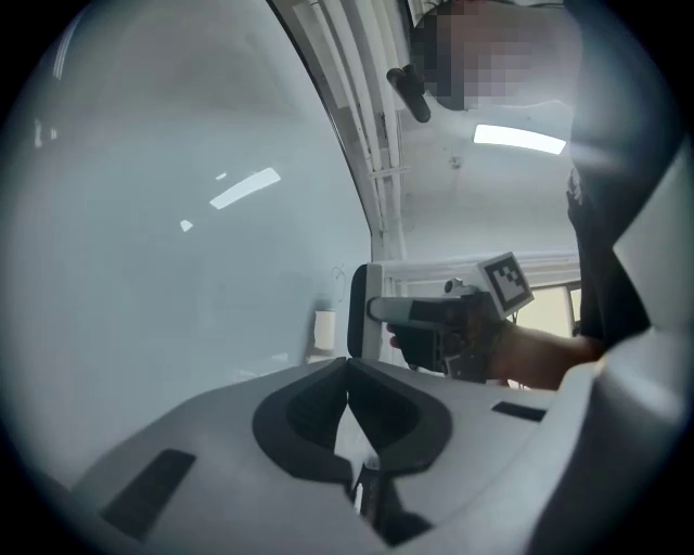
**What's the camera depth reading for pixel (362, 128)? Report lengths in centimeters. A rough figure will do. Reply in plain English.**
The camera is 107 centimetres from pixel (362, 128).

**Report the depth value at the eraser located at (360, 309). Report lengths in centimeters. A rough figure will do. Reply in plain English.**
18 centimetres from the camera.

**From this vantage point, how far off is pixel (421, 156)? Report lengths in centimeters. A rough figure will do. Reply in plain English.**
Its depth is about 173 centimetres.

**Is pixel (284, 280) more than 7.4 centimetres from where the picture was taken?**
yes

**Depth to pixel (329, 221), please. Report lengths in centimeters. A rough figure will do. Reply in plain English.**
Approximately 25 centimetres.

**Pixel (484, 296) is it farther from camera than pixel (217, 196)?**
yes

